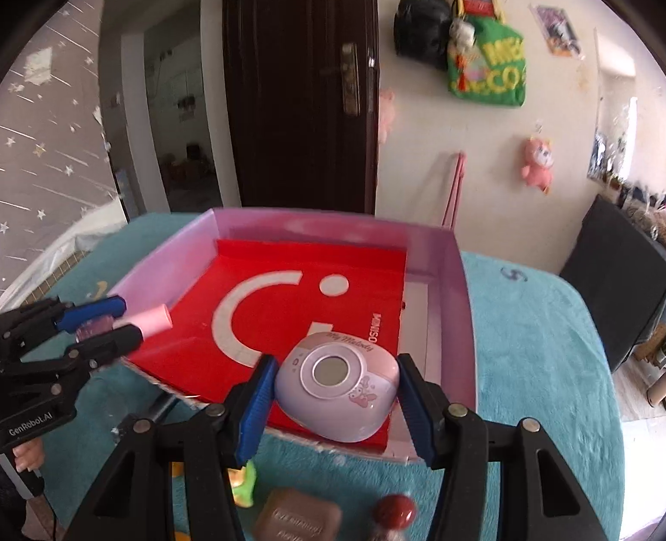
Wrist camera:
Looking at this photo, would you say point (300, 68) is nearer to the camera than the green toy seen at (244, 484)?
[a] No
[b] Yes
a
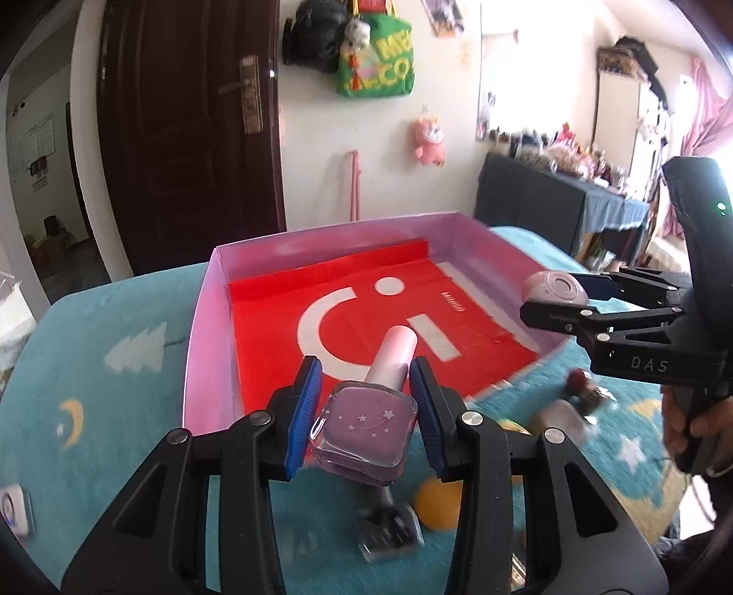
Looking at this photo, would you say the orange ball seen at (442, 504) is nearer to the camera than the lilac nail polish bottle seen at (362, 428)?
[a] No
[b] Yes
a
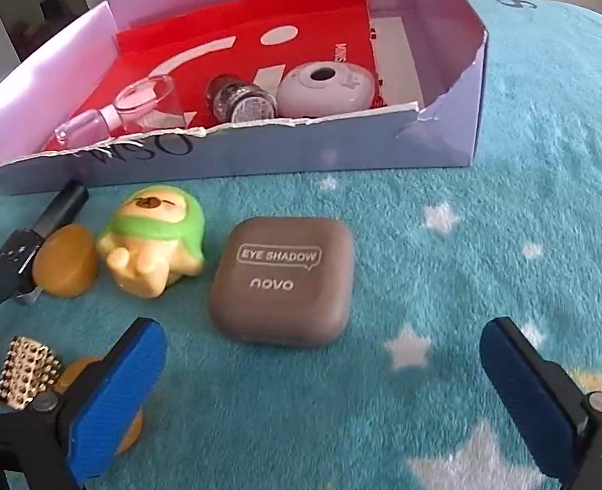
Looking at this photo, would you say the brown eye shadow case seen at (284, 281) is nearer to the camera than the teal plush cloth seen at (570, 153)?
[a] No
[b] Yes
b
